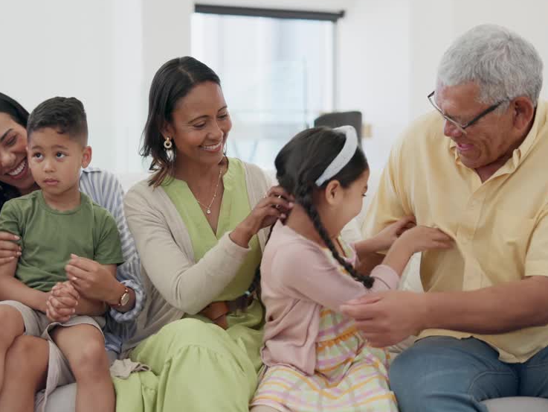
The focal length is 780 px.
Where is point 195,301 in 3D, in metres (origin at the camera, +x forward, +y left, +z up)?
(1.92, 0.20, -0.24)

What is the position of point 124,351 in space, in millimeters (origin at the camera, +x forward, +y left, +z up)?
(2069, 402, -391)

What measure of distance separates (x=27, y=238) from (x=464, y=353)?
1106 millimetres

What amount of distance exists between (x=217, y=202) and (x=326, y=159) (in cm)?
46

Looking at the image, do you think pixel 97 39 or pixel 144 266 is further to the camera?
pixel 97 39

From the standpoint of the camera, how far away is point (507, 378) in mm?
1872

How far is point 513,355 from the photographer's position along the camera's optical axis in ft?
6.22

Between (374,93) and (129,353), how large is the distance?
3764 mm

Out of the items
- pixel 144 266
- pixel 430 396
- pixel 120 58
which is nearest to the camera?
pixel 430 396

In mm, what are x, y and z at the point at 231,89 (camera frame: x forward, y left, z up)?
(5589, 304, 833)

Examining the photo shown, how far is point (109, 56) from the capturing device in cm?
512

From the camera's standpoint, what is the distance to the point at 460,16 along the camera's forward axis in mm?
5016

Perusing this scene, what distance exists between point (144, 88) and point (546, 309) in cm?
328

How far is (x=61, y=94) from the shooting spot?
5.02m

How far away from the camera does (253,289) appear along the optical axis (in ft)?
6.99

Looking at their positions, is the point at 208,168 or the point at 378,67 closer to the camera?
the point at 208,168

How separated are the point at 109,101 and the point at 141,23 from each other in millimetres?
694

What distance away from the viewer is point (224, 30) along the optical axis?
548 centimetres

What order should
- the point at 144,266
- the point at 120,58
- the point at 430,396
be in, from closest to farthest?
1. the point at 430,396
2. the point at 144,266
3. the point at 120,58

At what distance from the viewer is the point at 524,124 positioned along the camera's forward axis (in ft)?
6.15

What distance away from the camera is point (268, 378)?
5.89 feet

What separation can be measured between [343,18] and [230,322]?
4.08 meters

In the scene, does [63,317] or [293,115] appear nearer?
[63,317]
